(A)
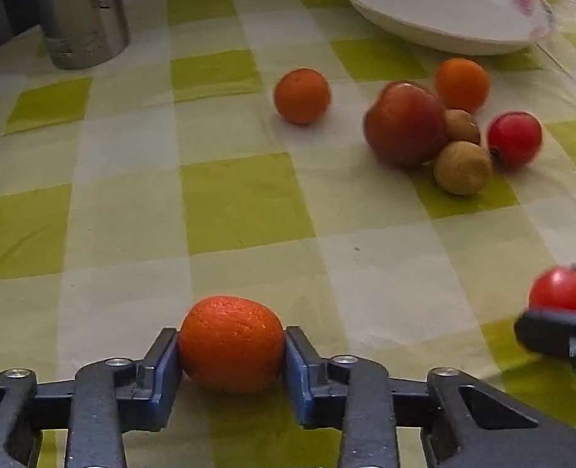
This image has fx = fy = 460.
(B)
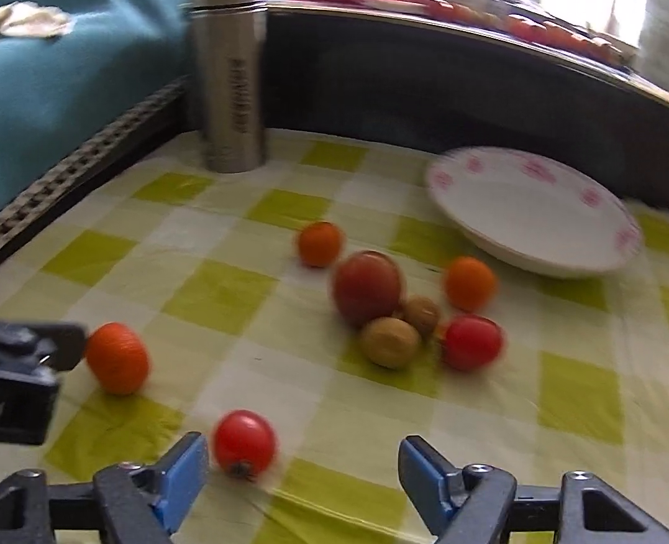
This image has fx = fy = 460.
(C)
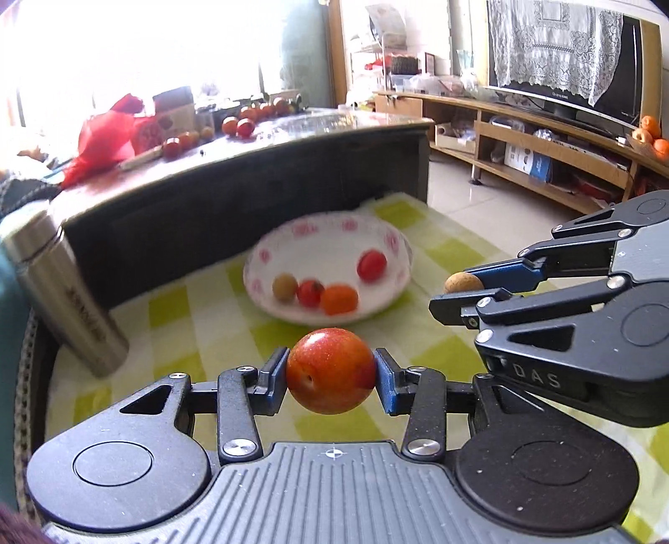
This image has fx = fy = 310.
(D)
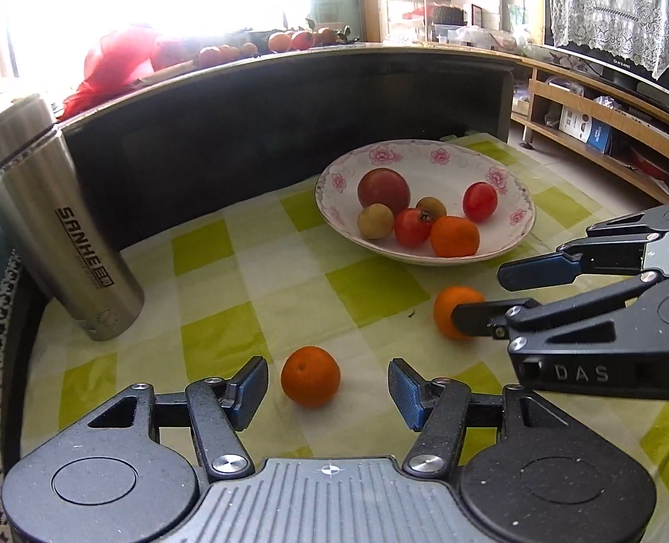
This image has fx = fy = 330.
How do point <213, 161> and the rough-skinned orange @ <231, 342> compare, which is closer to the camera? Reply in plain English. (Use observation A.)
The rough-skinned orange @ <231, 342> is nearer the lens.

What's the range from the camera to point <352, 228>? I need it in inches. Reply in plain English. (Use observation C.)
Approximately 15.2 inches.

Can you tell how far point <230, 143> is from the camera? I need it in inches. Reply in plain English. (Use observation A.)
That's 9.4 inches.

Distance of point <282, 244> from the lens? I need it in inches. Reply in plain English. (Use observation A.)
It's roughly 7.8 inches from the lens.

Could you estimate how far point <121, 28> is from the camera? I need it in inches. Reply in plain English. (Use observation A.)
11.8 inches or so.

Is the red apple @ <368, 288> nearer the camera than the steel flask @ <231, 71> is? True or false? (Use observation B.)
True.

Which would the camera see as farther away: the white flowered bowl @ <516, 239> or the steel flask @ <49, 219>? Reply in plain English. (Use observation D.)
It's the white flowered bowl.

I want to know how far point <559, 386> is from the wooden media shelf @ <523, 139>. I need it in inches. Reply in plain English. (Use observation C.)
That's roughly 49.4 inches.

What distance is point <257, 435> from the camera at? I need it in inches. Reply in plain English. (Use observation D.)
Roughly 6.2 inches.

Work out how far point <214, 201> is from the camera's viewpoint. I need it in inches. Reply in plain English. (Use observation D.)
Estimated at 12.3 inches.

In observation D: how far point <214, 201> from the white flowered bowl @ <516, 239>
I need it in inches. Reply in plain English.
About 10.6 inches, straight-line.

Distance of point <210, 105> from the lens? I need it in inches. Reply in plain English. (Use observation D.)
Close to 9.8 inches.

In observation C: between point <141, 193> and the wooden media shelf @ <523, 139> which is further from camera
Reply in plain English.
Probably the wooden media shelf @ <523, 139>.

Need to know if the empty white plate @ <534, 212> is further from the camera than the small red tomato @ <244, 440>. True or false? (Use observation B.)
True.

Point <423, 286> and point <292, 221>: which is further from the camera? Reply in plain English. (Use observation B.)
I'd go with point <292, 221>.

